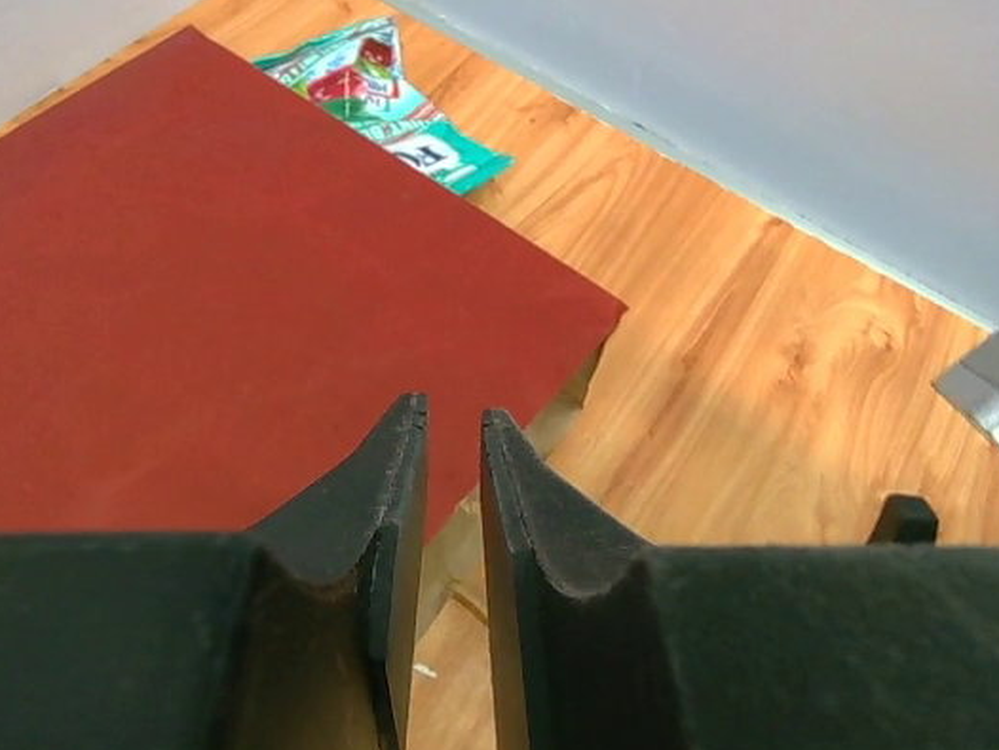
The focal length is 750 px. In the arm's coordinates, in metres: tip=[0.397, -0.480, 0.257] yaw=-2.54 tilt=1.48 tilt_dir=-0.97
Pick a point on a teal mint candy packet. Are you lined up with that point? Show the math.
Teal mint candy packet: at (350, 71)
Spot straight below the gripper: (427, 564)
Gap right in the picture: about -0.064 m
Gap up in the picture: about 0.346 m
Picture right, in the arm's axes = (cos(yaw), sin(yaw)) = (cos(-2.54), sin(-2.54)) = (-0.824, -0.566)
Picture up, in the arm's axes = (-sin(yaw), cos(yaw)) = (0.566, -0.824)
Move = gap right * picture right + gap up * picture up = -0.064 * (-0.824, -0.566) + 0.346 * (0.566, -0.824) = (0.249, -0.249) m
Goal = tip + move = (0.397, -0.480) + (0.249, -0.249) = (0.646, -0.729) m
Distance to move = sqrt(0.249^2 + (-0.249)^2) = 0.352 m
Lined up (within 0.02 m)? 0.352 >= 0.02, so no
